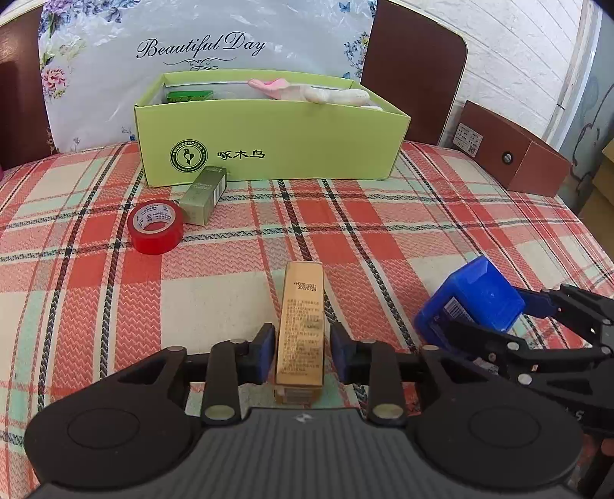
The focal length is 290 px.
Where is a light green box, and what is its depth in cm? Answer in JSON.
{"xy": [261, 139], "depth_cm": 24.6}
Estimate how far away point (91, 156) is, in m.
0.282
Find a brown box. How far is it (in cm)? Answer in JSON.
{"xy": [299, 362], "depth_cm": 12.3}
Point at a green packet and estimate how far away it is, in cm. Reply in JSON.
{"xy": [184, 96], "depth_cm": 30.0}
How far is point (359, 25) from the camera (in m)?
0.299
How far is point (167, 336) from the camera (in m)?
0.158
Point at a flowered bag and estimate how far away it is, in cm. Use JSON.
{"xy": [129, 56], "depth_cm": 24.4}
